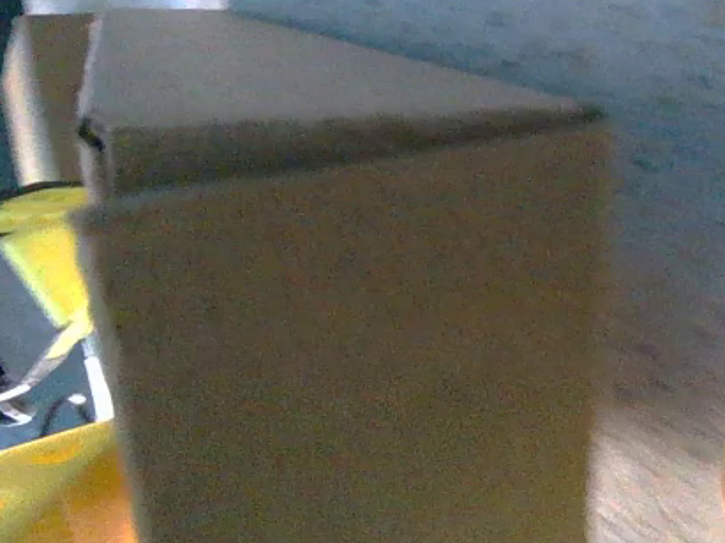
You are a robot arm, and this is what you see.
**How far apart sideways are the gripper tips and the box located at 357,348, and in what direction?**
Left by 0.009 metres.

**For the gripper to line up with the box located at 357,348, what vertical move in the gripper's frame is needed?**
Up by 0.023 metres.

